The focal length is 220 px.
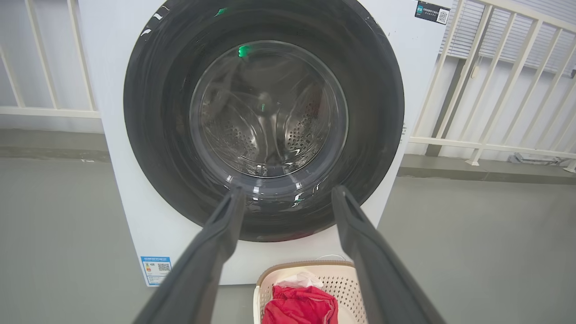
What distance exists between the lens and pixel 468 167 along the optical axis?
4.888 feet

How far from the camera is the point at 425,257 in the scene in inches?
33.76

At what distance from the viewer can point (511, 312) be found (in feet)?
2.22

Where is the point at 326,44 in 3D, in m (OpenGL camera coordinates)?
(0.061, 0.210, -0.352)

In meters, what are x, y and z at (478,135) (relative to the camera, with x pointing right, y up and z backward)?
(1.280, 0.257, -1.440)

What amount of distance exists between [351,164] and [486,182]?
1702 millimetres

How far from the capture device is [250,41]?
34.0cm

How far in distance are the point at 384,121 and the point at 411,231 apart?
787 millimetres

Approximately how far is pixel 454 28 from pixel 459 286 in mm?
1255

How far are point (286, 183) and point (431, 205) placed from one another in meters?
1.12

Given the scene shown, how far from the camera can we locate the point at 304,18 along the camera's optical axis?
32.1 cm

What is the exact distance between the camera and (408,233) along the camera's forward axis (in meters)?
0.97

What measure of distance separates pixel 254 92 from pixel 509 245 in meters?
1.37

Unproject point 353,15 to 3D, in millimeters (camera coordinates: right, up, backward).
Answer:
(95, 231, -313)

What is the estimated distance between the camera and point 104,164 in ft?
3.28

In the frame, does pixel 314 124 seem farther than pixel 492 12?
No

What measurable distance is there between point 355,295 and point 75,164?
1266 millimetres

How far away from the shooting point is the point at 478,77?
128.2 centimetres

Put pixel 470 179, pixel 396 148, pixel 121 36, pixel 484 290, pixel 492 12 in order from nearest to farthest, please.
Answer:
pixel 121 36 < pixel 396 148 < pixel 484 290 < pixel 492 12 < pixel 470 179

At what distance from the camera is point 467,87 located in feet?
4.33

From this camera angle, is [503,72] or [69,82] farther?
[503,72]

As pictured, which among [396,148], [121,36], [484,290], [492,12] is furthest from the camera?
[492,12]

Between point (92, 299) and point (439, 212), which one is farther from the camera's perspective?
point (439, 212)
